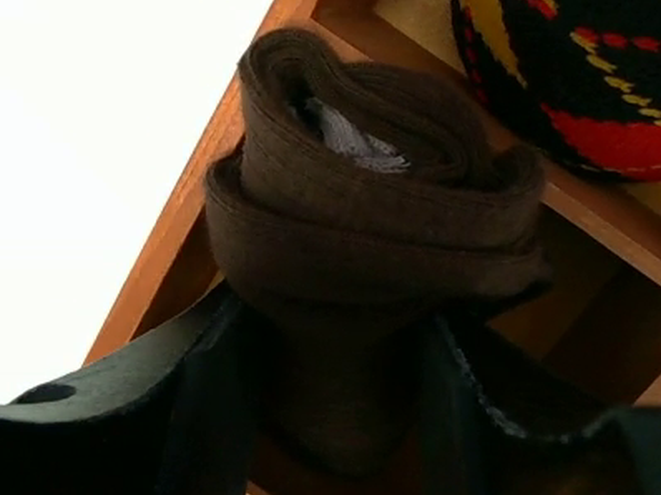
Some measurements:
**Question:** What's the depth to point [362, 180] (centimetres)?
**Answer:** 9.2

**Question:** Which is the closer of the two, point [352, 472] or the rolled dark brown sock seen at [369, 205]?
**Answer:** rolled dark brown sock seen at [369, 205]

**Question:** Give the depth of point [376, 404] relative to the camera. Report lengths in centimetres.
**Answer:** 13.1

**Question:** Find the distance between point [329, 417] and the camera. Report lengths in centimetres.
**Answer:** 13.2

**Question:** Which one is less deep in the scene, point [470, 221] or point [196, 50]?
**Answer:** point [470, 221]

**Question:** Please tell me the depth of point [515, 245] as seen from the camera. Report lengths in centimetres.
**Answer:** 10.0

